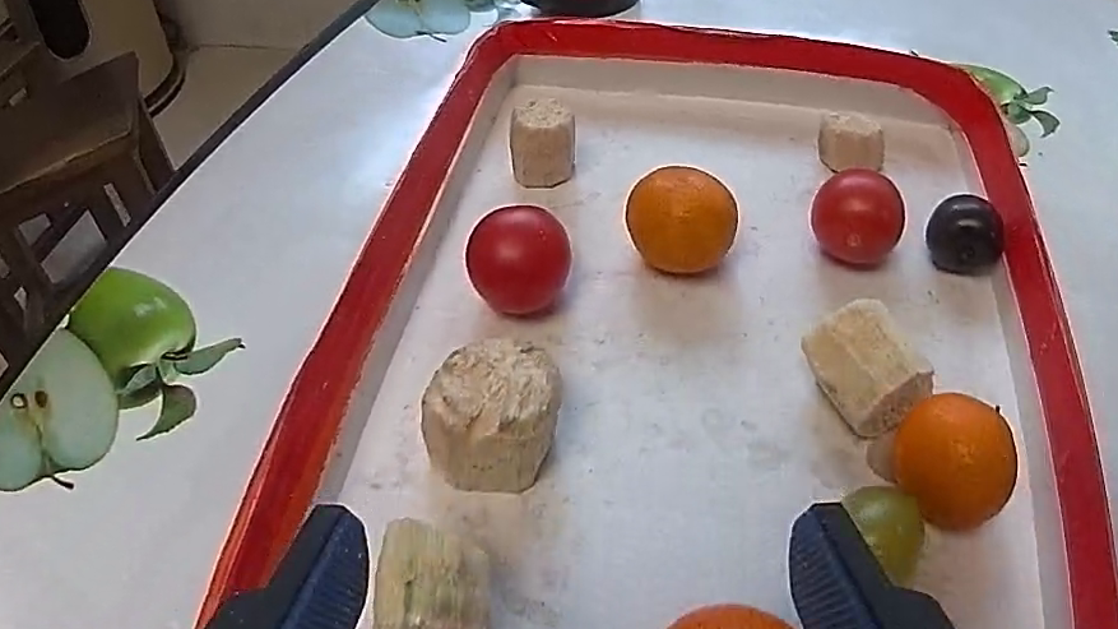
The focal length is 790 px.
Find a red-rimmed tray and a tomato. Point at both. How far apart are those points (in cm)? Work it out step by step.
Red-rimmed tray: at (1061, 369), depth ~ 19.2 cm
Tomato: at (519, 258), depth ~ 22.9 cm
Offset across the image ~ 15.7 cm
Depth offset = 22.9 - 19.2 = 3.7 cm
Total distance = sqrt(offset across the image**2 + depth offset**2) = sqrt(15.7**2 + 3.7**2) = 16.1 cm
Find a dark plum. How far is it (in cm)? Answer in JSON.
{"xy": [964, 234], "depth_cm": 23.6}
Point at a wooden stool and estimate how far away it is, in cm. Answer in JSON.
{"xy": [4, 151], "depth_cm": 86.4}
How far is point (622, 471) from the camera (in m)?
0.206
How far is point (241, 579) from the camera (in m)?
0.162
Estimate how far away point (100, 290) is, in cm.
23.3
